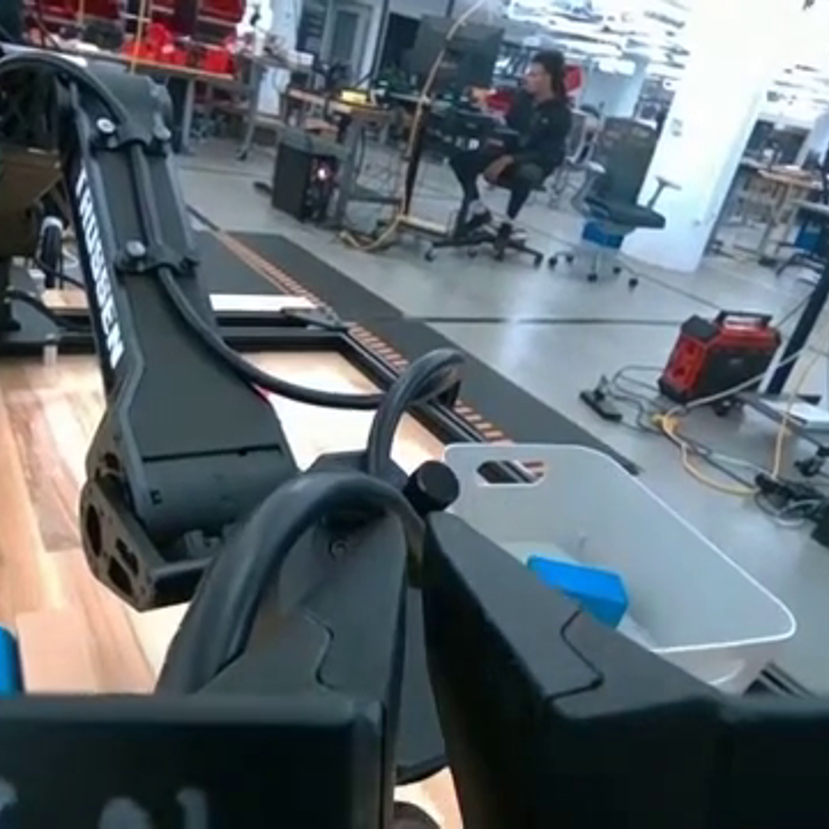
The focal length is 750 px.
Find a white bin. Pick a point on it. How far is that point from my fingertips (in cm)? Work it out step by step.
Where the fingertips would meet: at (417, 547), depth ≈ 10.9 cm
White bin: at (588, 516), depth ≈ 54.1 cm
Forward = object depth - fingertip depth = 54.1 - 10.9 = 43.2 cm
Right of the fingertips ≈ 16.6 cm
Down from the fingertips ≈ 5.2 cm
Total distance = √(forward² + right² + down²) = √(43.2² + 16.6² + 5.2²) = 46.6 cm
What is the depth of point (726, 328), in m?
3.42
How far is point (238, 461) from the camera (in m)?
0.27
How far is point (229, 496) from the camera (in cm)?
25.4
